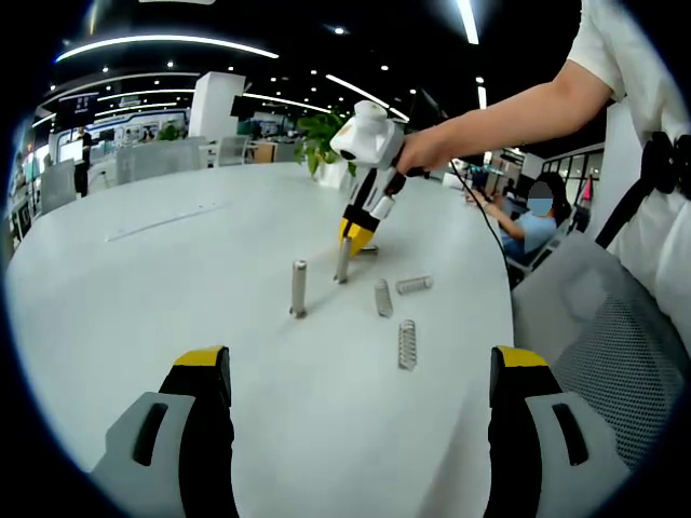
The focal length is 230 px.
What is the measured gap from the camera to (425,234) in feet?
1.666

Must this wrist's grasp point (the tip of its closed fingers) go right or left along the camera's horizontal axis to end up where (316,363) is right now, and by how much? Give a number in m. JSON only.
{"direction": "left", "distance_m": 0.035}

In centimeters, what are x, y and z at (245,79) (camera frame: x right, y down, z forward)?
(-283.9, -449.6, 415.5)

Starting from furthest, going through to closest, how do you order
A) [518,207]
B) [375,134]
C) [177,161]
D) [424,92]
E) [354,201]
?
[518,207] > [424,92] > [177,161] > [354,201] > [375,134]

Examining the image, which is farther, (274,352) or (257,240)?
(257,240)

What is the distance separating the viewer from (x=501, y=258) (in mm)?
470

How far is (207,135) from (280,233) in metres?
5.784

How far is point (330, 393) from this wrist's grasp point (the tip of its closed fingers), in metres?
0.061

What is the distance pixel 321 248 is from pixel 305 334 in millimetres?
176

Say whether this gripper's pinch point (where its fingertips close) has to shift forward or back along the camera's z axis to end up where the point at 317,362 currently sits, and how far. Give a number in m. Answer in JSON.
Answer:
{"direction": "forward", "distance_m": 0.057}

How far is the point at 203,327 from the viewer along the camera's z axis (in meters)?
0.170

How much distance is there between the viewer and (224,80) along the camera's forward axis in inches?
146.23

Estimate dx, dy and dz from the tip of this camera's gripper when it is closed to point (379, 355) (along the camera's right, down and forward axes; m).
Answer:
(0.018, 0.033, 0.074)

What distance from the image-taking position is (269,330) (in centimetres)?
19.0

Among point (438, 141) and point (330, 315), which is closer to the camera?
point (330, 315)

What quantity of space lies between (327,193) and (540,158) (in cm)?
622.7

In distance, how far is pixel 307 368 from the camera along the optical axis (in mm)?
164

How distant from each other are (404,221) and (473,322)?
354 mm

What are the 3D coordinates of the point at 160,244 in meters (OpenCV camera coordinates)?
(-0.308, -0.013, 0.264)

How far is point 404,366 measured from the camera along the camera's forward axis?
0.593 feet

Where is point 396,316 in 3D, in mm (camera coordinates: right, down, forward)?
(46, 70, 241)

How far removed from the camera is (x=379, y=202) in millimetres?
285

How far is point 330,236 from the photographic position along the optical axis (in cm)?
39.9

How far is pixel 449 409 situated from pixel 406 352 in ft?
0.223

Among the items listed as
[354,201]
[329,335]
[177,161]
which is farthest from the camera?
[177,161]

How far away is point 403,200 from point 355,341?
680 millimetres

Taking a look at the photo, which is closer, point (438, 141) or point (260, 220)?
point (438, 141)
